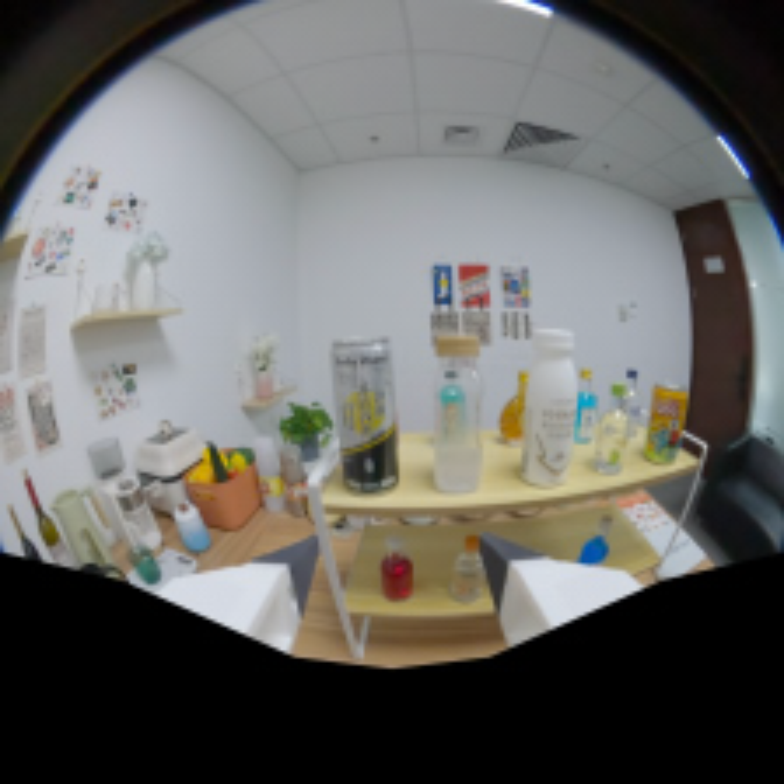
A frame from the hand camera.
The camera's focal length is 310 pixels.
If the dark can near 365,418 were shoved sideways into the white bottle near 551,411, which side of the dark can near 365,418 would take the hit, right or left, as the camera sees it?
Right

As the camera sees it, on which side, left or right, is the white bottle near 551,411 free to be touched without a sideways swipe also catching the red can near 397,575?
Right

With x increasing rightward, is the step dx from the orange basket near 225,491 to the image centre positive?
Yes

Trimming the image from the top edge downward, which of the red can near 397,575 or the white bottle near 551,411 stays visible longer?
The red can

